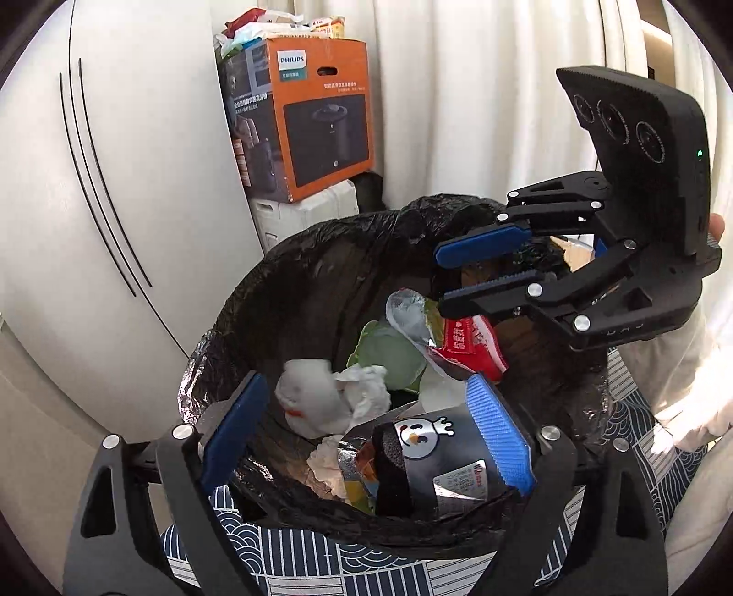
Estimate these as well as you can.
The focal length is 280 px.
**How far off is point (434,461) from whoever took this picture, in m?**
0.128 metres.

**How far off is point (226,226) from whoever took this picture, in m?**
0.904 metres.

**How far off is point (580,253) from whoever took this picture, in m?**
0.459 metres.

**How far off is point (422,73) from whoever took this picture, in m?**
0.722 metres.

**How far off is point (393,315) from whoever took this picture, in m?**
0.246 metres.

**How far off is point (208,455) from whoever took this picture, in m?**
0.061 metres.

